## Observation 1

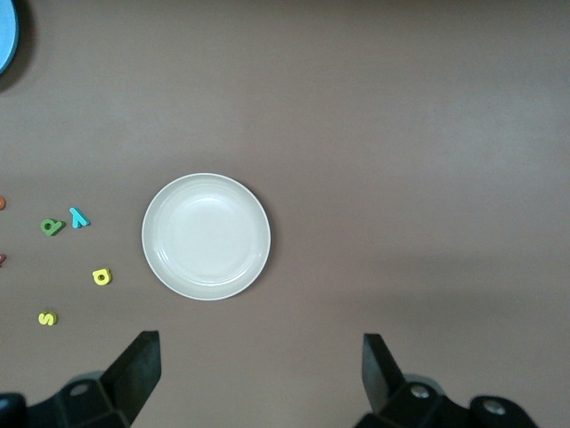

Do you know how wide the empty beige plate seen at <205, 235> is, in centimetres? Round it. I'd put it at 20 centimetres.
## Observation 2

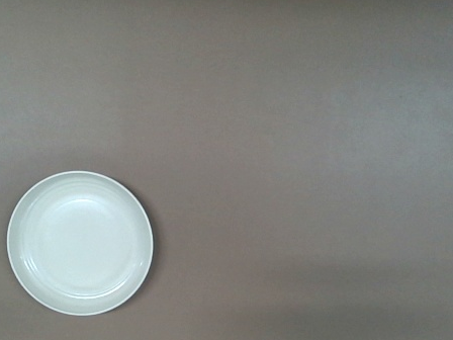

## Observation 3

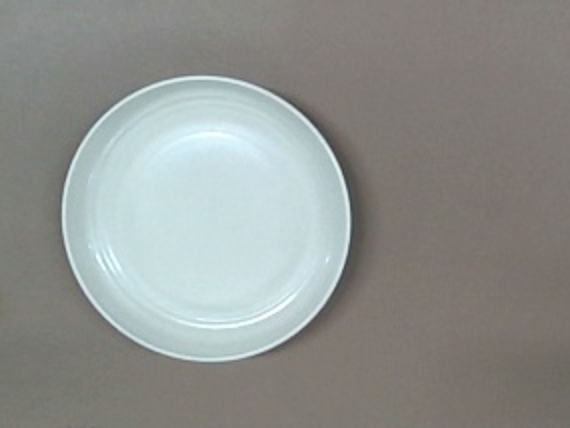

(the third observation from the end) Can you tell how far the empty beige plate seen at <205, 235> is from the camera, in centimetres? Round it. The depth is 55 centimetres.
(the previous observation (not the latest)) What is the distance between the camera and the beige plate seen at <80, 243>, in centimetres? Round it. It's about 55 centimetres away.
